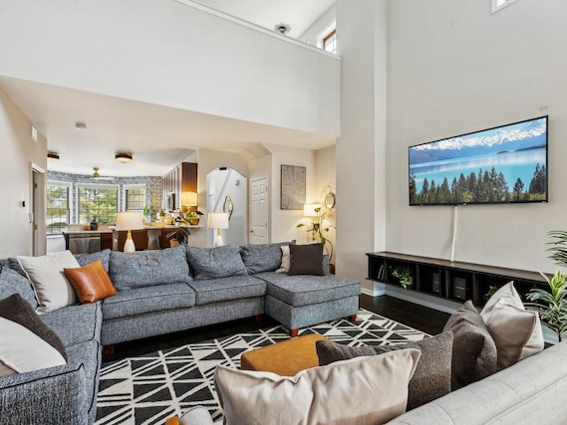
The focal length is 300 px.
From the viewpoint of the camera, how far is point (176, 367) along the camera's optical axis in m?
2.34

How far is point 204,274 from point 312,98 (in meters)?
3.18

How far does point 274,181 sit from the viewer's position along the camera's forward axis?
5.76 m

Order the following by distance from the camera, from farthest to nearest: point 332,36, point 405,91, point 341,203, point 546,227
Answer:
point 332,36 > point 341,203 > point 405,91 > point 546,227

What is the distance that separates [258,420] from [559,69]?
388 cm

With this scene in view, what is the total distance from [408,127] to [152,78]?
3398 millimetres

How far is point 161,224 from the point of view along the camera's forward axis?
24.4 ft

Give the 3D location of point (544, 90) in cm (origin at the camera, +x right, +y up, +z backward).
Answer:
(257, 121, -289)

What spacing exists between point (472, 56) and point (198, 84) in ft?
11.0

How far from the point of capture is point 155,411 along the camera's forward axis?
6.03 feet

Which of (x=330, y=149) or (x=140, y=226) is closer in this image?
(x=140, y=226)

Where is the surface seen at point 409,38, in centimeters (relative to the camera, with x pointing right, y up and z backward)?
(178, 246, -419)

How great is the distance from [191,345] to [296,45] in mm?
4318

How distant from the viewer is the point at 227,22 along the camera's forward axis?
13.2 feet

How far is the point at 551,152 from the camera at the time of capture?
9.31 ft

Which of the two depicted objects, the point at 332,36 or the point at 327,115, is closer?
the point at 327,115

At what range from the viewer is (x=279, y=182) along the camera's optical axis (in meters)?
5.84

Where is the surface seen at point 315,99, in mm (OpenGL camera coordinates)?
(515, 1824, -4788)

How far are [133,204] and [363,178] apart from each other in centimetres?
973

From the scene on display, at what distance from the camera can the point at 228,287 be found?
120 inches

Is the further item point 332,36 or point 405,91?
point 332,36

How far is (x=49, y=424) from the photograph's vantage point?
3.22 ft

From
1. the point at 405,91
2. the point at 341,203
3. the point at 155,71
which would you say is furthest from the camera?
the point at 341,203
